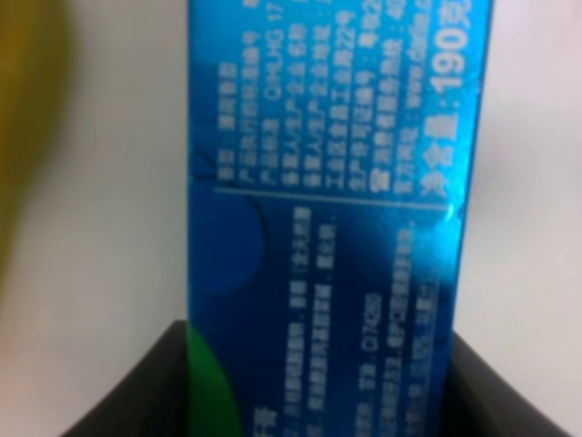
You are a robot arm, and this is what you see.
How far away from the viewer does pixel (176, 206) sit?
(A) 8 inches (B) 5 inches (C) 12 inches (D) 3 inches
(A) 8 inches

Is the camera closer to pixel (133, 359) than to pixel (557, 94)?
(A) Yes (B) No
(B) No

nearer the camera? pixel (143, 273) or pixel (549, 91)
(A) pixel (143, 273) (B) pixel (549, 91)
(B) pixel (549, 91)

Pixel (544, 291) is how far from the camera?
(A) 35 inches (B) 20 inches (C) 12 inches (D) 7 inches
(D) 7 inches

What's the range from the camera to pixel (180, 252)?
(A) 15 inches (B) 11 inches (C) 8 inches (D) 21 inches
(C) 8 inches

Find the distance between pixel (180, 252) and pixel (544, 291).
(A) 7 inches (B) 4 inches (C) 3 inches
(B) 4 inches

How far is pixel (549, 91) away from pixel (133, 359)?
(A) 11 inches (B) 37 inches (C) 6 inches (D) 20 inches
(C) 6 inches

